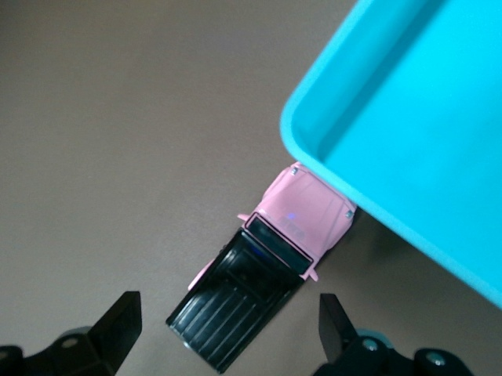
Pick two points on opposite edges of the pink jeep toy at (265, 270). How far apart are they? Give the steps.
True span ≈ 4.4 cm
Edge pixels: (230, 241), (292, 293)
Apparent span = sqrt((292 - 230)^2 + (293 - 241)^2) = 81 px
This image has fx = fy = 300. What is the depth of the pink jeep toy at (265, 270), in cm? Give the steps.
Depth = focal length * true span / apparent span = 300 * 4.4 / 81 = 16.3 cm
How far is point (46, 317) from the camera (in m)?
0.229
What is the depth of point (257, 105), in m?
0.193
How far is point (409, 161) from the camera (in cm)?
17.9
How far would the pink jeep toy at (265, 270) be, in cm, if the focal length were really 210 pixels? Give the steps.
Depth = focal length * true span / apparent span = 210 * 4.4 / 81 = 11.4 cm
